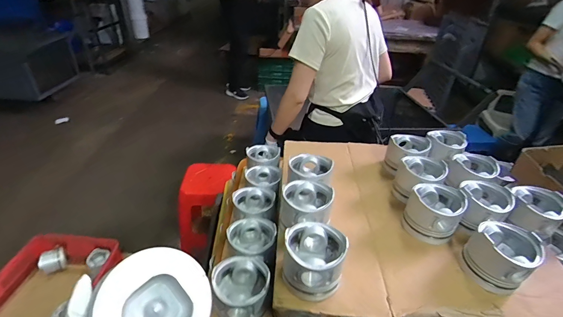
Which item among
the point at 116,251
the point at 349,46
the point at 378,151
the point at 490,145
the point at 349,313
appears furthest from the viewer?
the point at 490,145

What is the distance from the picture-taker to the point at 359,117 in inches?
46.54

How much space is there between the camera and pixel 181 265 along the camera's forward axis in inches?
12.39

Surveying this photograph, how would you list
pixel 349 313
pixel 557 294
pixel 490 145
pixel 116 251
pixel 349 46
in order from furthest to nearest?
pixel 490 145, pixel 116 251, pixel 349 46, pixel 557 294, pixel 349 313

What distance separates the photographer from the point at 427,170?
771 mm

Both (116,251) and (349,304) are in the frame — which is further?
(116,251)

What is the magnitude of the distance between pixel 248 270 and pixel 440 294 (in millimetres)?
347

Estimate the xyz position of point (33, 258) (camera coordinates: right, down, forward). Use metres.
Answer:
(-1.140, 0.457, 1.435)

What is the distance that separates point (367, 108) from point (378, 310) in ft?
2.732

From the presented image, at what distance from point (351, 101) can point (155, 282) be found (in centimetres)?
101.6

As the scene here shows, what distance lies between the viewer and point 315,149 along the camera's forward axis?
3.074ft

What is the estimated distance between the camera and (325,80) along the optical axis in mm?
1128

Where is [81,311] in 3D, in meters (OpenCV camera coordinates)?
(-0.189, 0.144, 0.294)

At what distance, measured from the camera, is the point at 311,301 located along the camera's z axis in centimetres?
52.3

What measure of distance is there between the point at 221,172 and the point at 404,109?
4.944 feet

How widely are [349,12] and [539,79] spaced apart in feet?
5.023

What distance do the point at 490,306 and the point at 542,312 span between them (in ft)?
0.331

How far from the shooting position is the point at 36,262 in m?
1.438

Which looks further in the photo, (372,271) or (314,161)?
(314,161)

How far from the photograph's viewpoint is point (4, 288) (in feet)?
4.334

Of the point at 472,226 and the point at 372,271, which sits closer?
the point at 372,271

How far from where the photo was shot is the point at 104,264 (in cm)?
146.1

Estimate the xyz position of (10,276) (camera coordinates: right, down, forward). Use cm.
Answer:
(-117.2, 50.8, 135.0)
